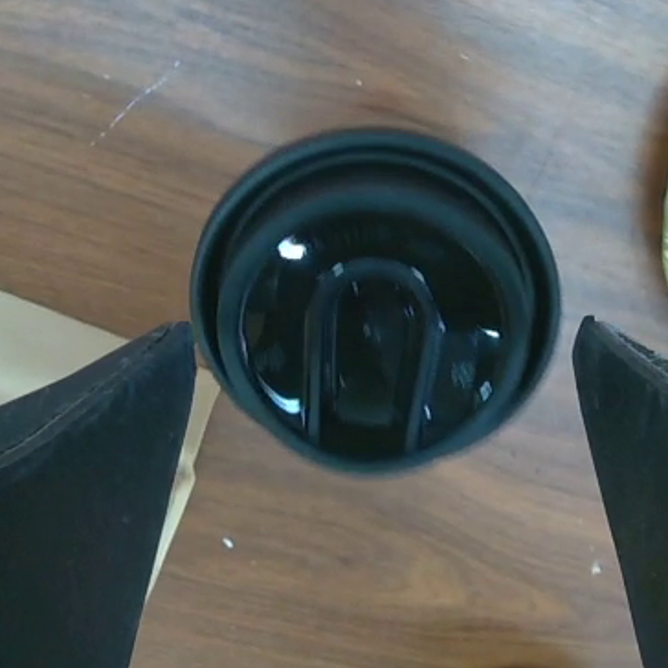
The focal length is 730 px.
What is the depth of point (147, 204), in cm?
26.3
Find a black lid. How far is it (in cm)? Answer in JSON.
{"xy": [377, 278], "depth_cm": 15.2}
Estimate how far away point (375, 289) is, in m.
0.154
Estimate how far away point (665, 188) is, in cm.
26.0
